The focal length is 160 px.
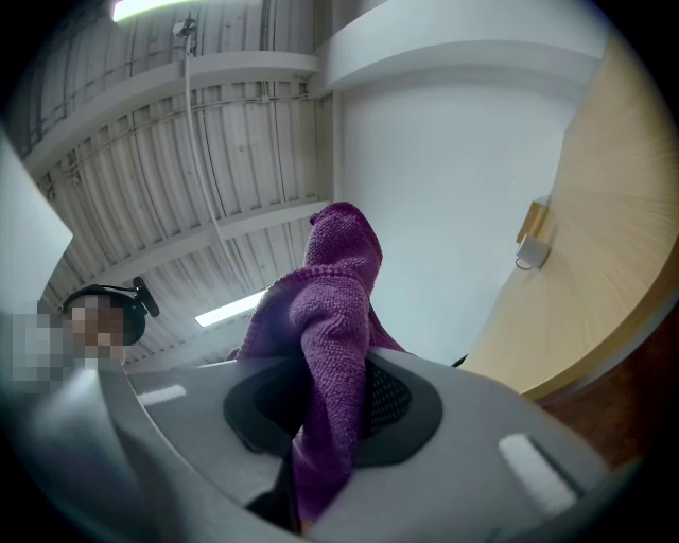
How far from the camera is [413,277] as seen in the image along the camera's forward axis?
134.5 cm

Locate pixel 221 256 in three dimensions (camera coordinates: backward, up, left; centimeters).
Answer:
(-157.1, 9.9, 132.5)

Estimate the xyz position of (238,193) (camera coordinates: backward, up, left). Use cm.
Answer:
(-136.1, 70.9, 99.7)

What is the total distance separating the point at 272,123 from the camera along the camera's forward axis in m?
1.162

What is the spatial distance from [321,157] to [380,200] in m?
0.833

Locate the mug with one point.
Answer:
(533, 254)

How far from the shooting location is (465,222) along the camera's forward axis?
2.686 ft

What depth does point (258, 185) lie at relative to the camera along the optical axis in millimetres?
1437

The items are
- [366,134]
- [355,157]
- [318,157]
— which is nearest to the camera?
[366,134]

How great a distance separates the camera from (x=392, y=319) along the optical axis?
72.63 inches

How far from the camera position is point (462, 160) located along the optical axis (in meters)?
0.673

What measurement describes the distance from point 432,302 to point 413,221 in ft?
2.345

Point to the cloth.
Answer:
(330, 351)

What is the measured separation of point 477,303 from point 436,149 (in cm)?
106.1

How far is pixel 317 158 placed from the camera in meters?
1.591

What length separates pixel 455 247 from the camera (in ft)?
3.061

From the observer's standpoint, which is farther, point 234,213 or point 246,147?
point 234,213

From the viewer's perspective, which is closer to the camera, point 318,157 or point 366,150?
point 366,150

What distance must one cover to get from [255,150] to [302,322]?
5.857 ft
